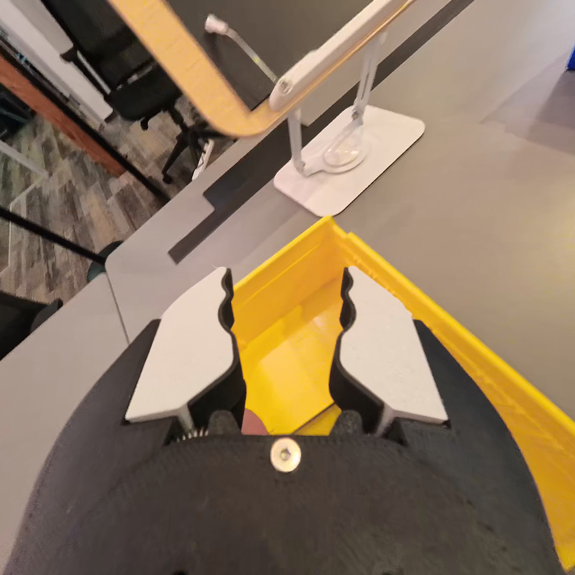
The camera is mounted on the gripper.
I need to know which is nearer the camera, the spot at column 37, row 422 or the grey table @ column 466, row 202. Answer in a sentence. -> Of the grey table @ column 466, row 202 and the spot at column 37, row 422, the one nearer the lens is the grey table @ column 466, row 202.
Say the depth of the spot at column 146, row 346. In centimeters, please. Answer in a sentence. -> The distance from the camera to the spot at column 146, row 346 comes out to 7.8 cm.
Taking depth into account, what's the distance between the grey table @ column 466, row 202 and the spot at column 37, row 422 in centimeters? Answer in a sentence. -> Going straight from the grey table @ column 466, row 202 to the spot at column 37, row 422 covers 77.9 cm.
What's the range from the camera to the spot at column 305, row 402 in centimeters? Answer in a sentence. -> The depth at the spot at column 305, row 402 is 27.9 cm.
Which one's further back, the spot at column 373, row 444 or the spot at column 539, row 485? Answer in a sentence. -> Between the spot at column 539, row 485 and the spot at column 373, row 444, the one that lies farther from the camera is the spot at column 539, row 485.
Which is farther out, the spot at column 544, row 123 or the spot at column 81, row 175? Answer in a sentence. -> Of the spot at column 544, row 123 and the spot at column 81, row 175, the one sitting further away is the spot at column 81, row 175.
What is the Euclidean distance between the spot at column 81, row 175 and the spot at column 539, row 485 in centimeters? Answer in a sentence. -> A straight line from the spot at column 81, row 175 to the spot at column 539, row 485 would be 369.8 cm long.
